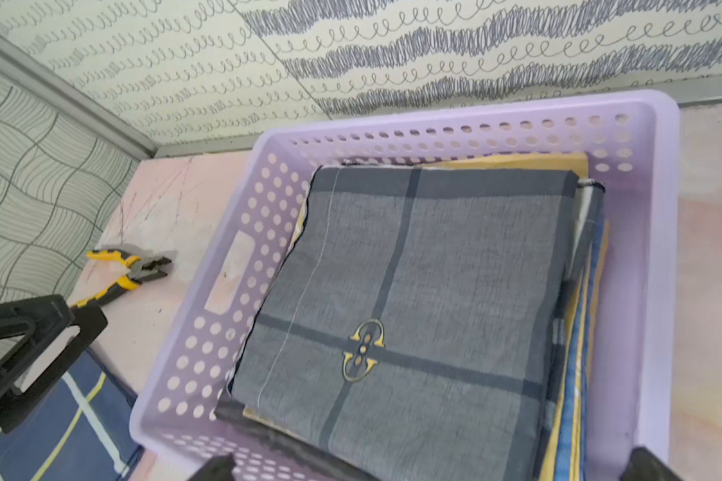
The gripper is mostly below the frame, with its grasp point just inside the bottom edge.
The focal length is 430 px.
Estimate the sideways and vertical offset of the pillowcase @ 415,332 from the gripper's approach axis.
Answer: 7 millimetres left, 90 millimetres down.
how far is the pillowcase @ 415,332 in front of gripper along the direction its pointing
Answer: 157 millimetres.
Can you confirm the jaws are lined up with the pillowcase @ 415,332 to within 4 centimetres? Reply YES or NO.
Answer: NO.
